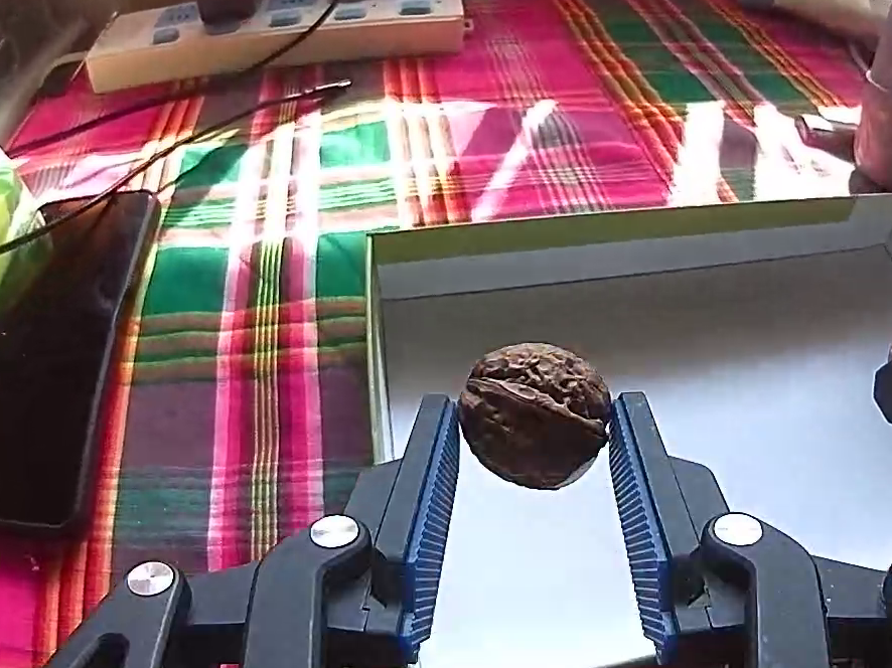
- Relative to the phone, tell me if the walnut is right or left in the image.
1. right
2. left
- 1
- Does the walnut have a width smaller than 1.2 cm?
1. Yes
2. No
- 2
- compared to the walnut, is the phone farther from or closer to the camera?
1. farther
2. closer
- 1
